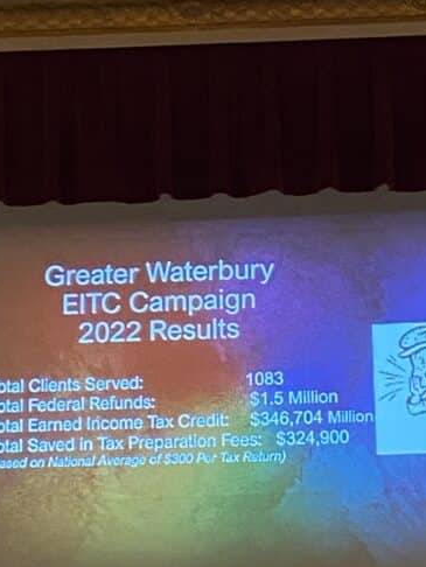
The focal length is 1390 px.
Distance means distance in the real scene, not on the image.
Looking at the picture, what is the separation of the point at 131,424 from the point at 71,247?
805mm

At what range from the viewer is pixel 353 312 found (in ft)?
18.7

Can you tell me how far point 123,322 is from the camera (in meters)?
5.73

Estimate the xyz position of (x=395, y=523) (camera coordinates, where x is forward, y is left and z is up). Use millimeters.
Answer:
(5552, -737, -969)

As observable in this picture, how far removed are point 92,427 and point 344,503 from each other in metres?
1.07

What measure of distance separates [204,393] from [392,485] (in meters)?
0.84

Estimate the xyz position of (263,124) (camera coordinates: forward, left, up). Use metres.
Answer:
(5.76, -0.21, 0.65)

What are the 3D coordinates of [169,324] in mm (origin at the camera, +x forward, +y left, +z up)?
(5710, 178, -171)

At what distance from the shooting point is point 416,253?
19.0 feet

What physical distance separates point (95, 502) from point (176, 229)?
1.19m

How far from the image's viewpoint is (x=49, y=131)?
5764mm

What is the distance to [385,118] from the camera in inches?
225

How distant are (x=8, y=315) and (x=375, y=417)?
1582 millimetres

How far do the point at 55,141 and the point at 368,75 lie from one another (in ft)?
4.31

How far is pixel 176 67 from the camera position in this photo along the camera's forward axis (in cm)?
586

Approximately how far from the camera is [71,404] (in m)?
5.64

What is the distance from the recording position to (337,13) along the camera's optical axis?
590 cm

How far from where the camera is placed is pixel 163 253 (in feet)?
19.1
